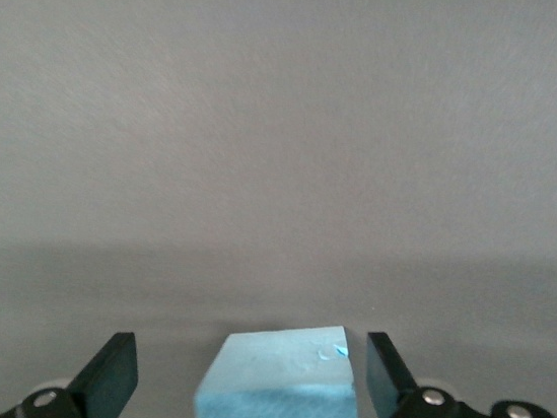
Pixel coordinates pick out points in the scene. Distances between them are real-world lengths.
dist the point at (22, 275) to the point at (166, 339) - 8 centimetres
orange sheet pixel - not visible
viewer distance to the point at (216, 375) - 15 centimetres
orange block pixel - not found
